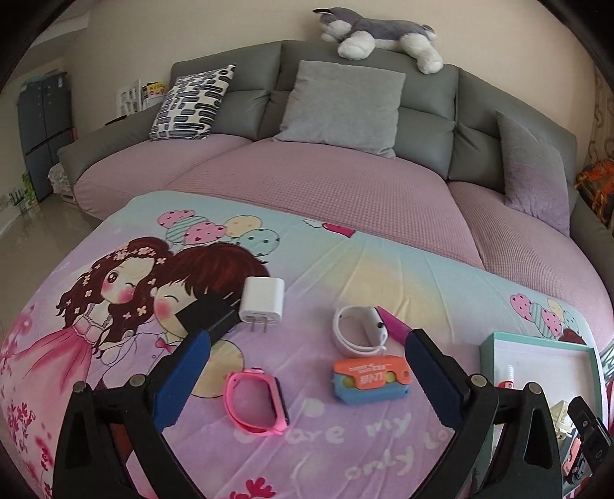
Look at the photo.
(1) in camera coordinates (x forward, y left, z up), what is the position of the white watch? use centimeters.
Solution: (21.8, -6.0, -5.0)
(2) Taking the camera as the origin, where is the white charger plug? Express it as x, y, z in centimeters along x forward, y left, z up.
Solution: (23.1, 4.2, -2.9)
